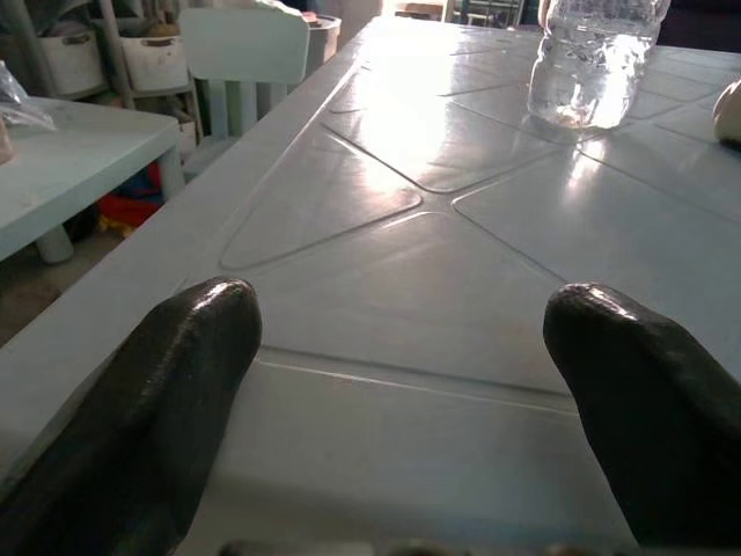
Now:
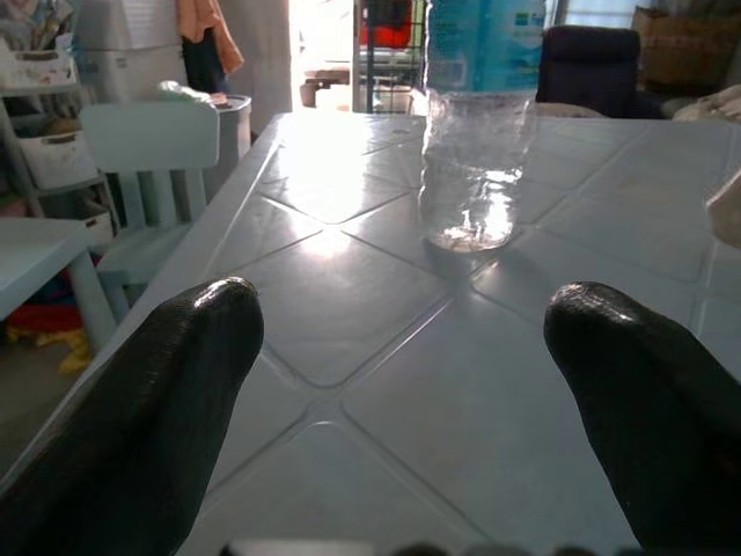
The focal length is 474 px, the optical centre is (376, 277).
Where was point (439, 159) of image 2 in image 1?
[563, 21]
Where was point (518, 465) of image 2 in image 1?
[626, 266]
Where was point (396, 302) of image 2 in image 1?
[501, 152]
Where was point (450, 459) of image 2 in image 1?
[558, 252]
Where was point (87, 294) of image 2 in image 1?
[172, 189]
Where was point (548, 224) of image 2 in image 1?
[661, 120]
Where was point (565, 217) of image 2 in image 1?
[681, 118]
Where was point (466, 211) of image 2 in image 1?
[581, 81]
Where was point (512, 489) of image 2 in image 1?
[620, 280]
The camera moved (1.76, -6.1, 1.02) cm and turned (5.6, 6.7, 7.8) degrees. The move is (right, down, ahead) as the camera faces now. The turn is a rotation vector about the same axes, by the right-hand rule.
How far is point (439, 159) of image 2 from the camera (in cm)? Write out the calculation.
Same point in image 1: (563, 21)
Lens distortion: small
Corrected for the turn = (563, 21) rotated by (-5.6, -6.7, -7.8) degrees = (465, 68)
Shift in y = 68 − 159 = -91 px
Pixels from centre = 68 − 277 = -209 px
Depth = (focal length × move down − pixels from centre × move ahead) ÷ shift = (474 × (-6.1) − (-209) × 1.02) ÷ (-91) = (-2891.4 − (-213.18)) ÷ (-91) = -2678.22 ÷ (-91) = 29.4 cm
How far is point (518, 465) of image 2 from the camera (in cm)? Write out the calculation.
Same point in image 1: (626, 266)
Lens distortion: small
Corrected for the turn = (626, 266) rotated by (-5.6, -6.7, -7.8) degrees = (558, 283)
Shift in y = 283 − 465 = -182 px
Pixels from centre = 283 − 277 = 6 px
Depth = (focal length × move down − pixels from centre × move ahead) ÷ shift = (474 × (-6.1) − 6 × 1.02) ÷ (-182) = (-2891.4 − 6.12) ÷ (-182) = -2897.52 ÷ (-182) = 15.9 cm
